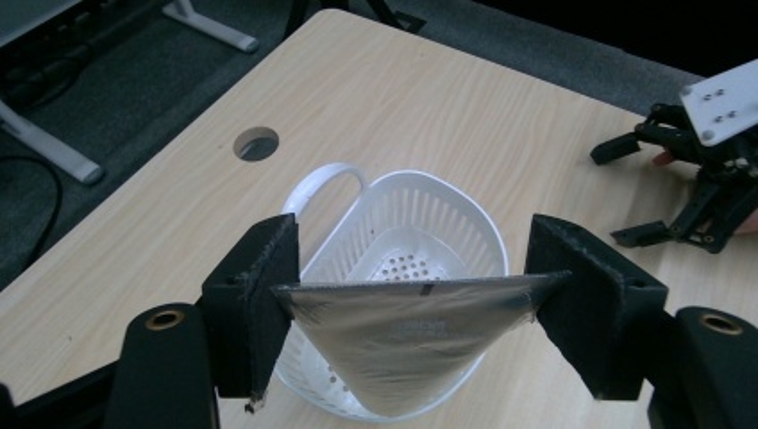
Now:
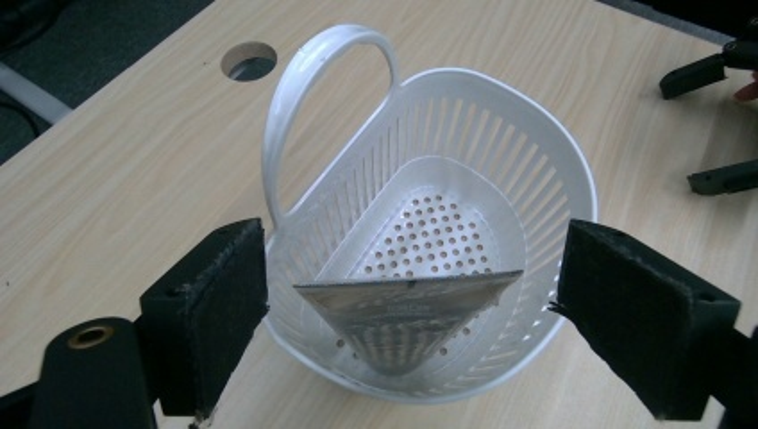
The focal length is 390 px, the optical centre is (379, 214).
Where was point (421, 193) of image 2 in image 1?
[396, 254]
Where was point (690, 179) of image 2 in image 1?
[613, 235]
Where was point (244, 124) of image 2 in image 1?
[253, 198]
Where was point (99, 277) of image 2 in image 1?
hidden
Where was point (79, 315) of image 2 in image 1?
hidden
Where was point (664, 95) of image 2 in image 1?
[596, 162]
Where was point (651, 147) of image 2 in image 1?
[585, 207]
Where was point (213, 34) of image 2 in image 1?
[226, 121]
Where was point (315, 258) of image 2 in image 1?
hidden
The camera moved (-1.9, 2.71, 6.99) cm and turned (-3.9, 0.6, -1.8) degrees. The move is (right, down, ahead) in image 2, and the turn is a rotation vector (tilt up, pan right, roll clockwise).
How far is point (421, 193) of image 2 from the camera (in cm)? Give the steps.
In image 1: (396, 254)
Lens distortion: small
With the camera's turn undone = (396, 254) rotated by (3.9, -0.6, 1.8) degrees = (391, 228)
Parallax in y = 228 - 193 = 35 px
Pixels from centre = 228 - 214 = 14 px
Depth = (focal length * move down - pixels from centre * move ahead) / parallax = (390 * 2.71 - 14 * 6.99) / 35 = (1056.9 - 97.86) / 35 = 959.04 / 35 = 27.4 cm
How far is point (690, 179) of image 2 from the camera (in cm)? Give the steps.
In image 1: (613, 235)
Lens distortion: small
With the camera's turn undone = (613, 235) rotated by (3.9, -0.6, 1.8) degrees = (607, 216)
Parallax in x = 607 - 690 = -83 px
Pixels from centre = 607 - 379 = 228 px
Depth = (focal length * move right - pixels from centre * move ahead) / parallax = (390 * (-1.9) - 228 * 6.99) / (-83) = (-741 - 1593.72) / (-83) = -2334.72 / (-83) = 28.1 cm
